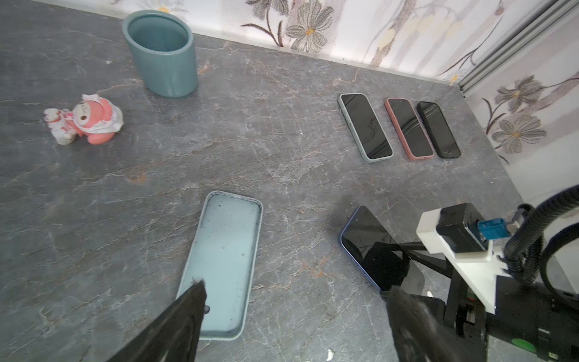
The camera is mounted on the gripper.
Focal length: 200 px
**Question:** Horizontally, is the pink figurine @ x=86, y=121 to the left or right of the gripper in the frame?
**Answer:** Left.

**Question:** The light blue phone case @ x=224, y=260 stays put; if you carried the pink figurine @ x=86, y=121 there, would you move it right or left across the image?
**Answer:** Right.

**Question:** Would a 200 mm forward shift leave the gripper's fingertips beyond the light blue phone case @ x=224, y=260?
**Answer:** Yep.

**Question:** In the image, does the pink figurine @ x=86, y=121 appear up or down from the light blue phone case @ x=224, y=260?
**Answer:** Up.

